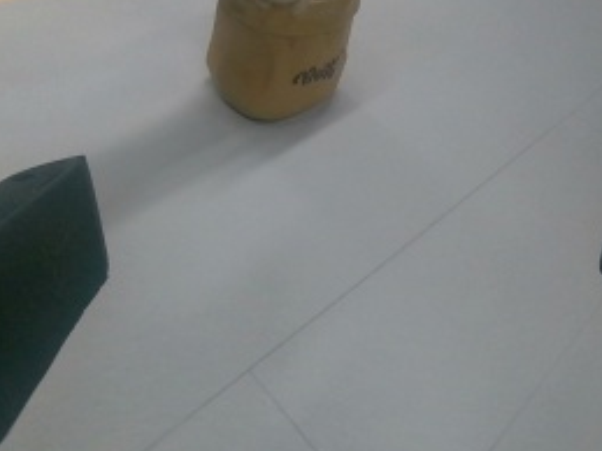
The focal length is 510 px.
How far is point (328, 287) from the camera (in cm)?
24.7
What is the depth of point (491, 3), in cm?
44.9
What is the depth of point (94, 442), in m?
0.188
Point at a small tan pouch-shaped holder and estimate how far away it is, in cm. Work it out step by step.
Location: (282, 40)
Edge pixels: (215, 23), (347, 37)
Size in the image = sqrt((347 - 215)**2 + (37 - 23)**2) = 133 px
Real size ~ 7.4 cm
Depth = focal length * real size / size in the image = 510 * 7.4 / 133 = 28.4 cm
